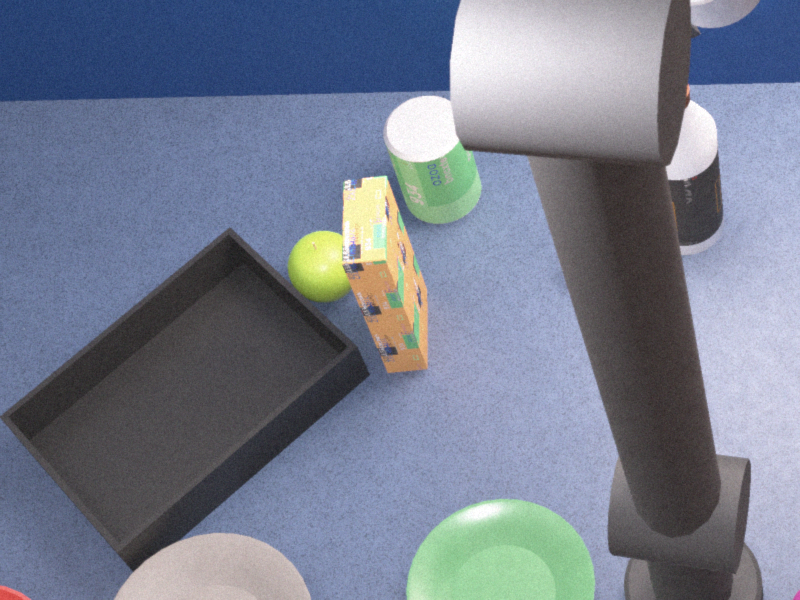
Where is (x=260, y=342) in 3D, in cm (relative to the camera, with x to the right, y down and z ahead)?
(-13.0, 3.9, 166.3)

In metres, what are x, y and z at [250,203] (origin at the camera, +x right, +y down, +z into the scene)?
(-0.146, -0.094, 1.752)

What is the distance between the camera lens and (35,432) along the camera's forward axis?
1.656 meters

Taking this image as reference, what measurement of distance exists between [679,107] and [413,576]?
2.504ft

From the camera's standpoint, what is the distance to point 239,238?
166.7cm

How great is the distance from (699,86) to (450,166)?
0.273m

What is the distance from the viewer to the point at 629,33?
748 mm

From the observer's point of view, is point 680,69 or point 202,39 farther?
point 202,39

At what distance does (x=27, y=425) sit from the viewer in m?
1.642

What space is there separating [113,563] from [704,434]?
0.640 metres

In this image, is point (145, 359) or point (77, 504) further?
point (145, 359)

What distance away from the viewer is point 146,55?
178.7cm

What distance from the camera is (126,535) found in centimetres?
158.5

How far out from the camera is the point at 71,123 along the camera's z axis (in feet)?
6.077

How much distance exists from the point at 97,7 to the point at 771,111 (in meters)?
0.652

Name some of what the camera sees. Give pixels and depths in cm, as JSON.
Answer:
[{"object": "bin", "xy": [186, 397], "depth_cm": 164.8}, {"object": "can", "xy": [431, 161], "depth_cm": 160.5}]

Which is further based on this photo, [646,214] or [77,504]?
[77,504]

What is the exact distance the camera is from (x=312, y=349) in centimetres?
164.7
